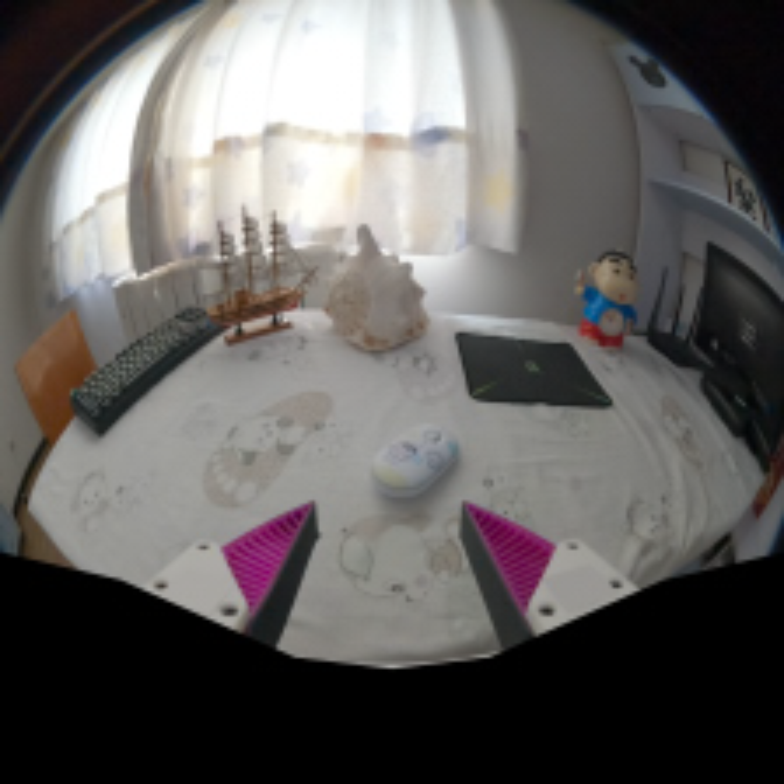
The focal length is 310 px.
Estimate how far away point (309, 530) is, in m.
0.128
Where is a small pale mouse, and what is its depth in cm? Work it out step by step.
Position in the image: (411, 463)
Edges: (395, 442), (434, 482)
Size in the image = √((434 - 395)² + (482 - 442)²) = 56 px
True size ≈ 5.4 cm
Depth = focal length × true size / size in the image = 310 × 5.4 / 56 = 29.9 cm
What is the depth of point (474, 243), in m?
0.744
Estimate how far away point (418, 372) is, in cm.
44.1
